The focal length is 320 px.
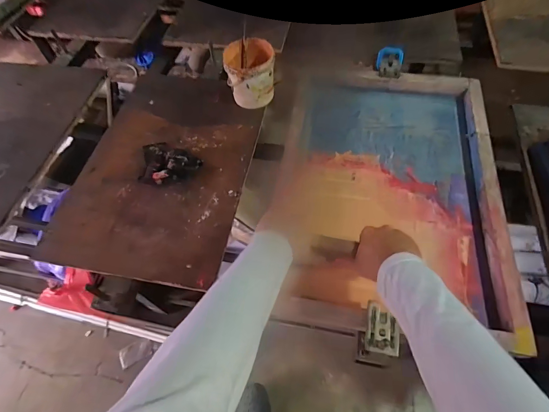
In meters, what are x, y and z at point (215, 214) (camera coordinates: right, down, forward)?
(-0.130, 0.018, 0.712)

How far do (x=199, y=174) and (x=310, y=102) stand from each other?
354 millimetres

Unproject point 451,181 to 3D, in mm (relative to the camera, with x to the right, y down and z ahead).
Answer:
(391, -55, 718)

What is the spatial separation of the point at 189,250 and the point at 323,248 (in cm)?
28.8

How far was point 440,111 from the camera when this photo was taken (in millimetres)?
843

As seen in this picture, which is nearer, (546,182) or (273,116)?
(546,182)

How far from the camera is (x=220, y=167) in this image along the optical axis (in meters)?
0.770

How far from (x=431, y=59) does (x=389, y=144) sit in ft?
1.525

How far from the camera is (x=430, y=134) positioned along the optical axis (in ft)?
2.623

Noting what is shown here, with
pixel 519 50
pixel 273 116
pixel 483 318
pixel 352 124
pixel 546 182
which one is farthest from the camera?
pixel 273 116

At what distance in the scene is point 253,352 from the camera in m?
0.334

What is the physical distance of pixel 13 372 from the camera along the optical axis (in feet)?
4.545

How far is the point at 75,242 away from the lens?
2.184 feet

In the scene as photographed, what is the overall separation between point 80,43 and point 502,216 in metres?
1.393

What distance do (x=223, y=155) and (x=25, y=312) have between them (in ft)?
4.661

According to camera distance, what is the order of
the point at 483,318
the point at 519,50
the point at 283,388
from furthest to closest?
the point at 283,388, the point at 519,50, the point at 483,318

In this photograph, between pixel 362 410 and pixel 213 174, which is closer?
pixel 213 174

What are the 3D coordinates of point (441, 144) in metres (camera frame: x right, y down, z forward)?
(0.401, -0.148, 0.780)

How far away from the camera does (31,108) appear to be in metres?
0.989

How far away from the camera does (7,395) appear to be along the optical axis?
1.386m

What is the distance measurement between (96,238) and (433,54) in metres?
1.087

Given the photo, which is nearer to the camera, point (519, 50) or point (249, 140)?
point (249, 140)

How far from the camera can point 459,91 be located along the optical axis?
0.849 meters
